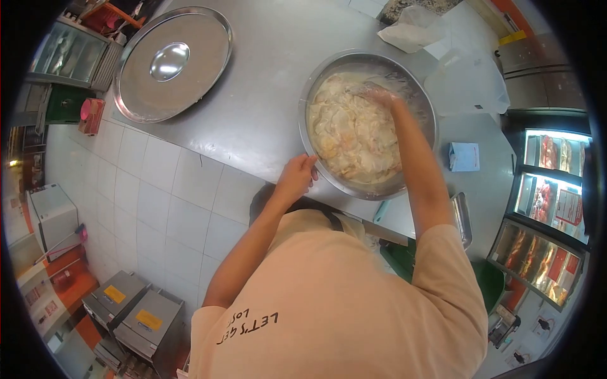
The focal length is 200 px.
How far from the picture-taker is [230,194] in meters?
1.357

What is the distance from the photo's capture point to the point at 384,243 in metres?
1.489

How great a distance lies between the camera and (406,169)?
13.30 inches

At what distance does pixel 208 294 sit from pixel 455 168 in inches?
32.73

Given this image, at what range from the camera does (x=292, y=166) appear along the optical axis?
0.391 meters

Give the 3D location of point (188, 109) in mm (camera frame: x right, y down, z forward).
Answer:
(-336, -246, 480)

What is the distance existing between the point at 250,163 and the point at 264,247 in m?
0.273

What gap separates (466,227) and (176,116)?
1.153 m

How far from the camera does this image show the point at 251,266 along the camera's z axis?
1.080 feet

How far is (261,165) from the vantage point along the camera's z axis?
1.759ft

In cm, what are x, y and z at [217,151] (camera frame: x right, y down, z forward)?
(-24.1, -11.6, 52.3)

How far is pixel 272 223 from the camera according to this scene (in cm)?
35.0

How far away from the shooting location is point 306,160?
40.0 centimetres

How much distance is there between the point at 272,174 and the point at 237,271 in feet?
0.961

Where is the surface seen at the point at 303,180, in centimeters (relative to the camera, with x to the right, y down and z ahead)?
(0.6, -2.1, 37.8)

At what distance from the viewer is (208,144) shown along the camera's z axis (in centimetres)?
51.7

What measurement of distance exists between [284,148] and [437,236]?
446mm
